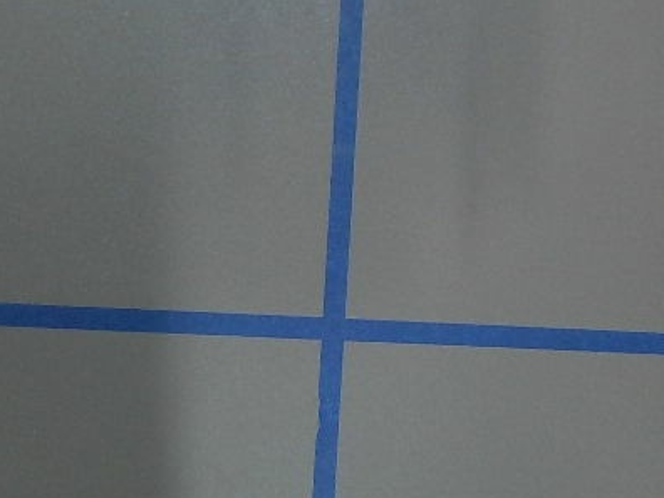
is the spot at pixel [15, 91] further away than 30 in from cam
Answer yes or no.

no

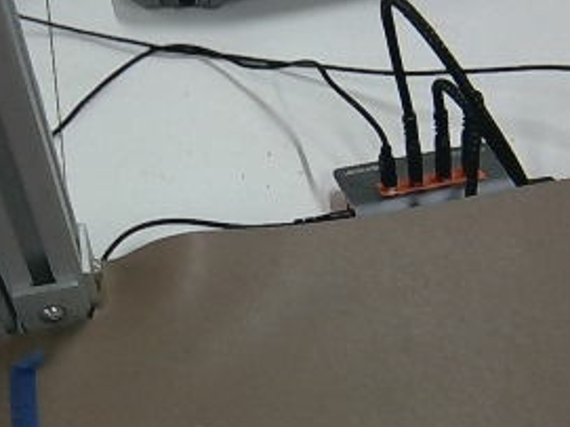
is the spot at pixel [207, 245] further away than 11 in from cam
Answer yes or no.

yes

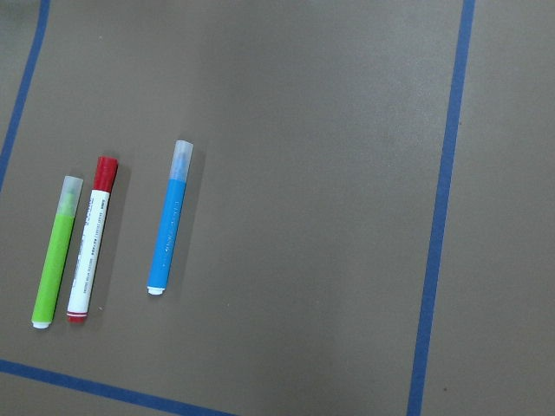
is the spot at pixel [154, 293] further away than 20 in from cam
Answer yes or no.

no

